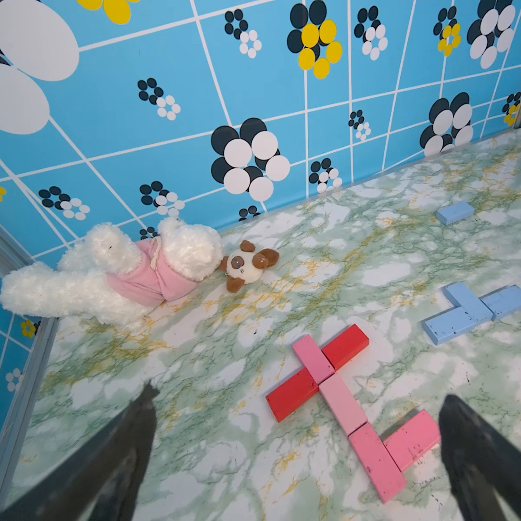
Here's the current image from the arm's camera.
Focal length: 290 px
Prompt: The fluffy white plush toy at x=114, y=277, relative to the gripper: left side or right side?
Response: Left

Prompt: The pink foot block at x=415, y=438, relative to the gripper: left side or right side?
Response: Right

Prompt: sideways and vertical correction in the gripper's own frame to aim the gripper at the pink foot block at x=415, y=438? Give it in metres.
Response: Right by 0.132 metres, then down by 0.228 metres

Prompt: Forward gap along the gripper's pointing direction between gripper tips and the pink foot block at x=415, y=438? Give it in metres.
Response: 0.129 metres

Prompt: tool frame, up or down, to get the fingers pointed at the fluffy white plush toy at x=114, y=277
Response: Down

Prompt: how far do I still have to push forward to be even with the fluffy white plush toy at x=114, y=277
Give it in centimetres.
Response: 28.0 centimetres

